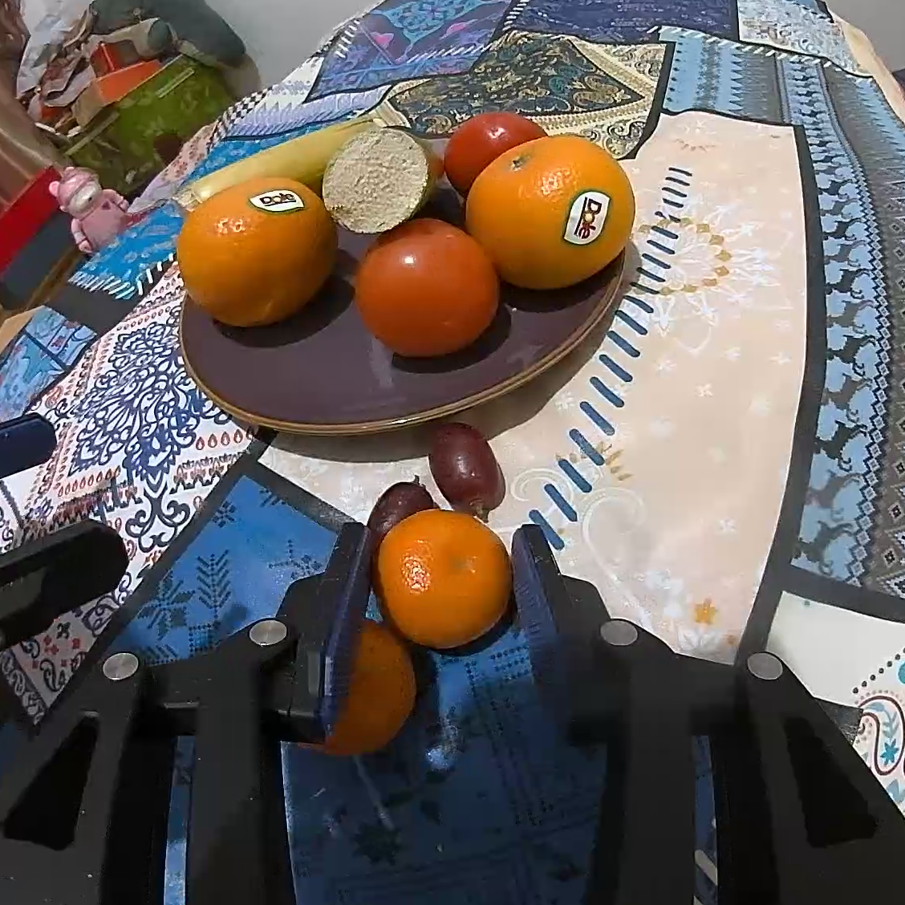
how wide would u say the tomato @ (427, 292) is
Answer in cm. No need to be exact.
4 cm.

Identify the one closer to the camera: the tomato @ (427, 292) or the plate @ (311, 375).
The tomato.

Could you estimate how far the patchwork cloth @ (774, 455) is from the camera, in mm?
119 mm.

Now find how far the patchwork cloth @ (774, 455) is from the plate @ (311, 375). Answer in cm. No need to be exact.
16 cm.

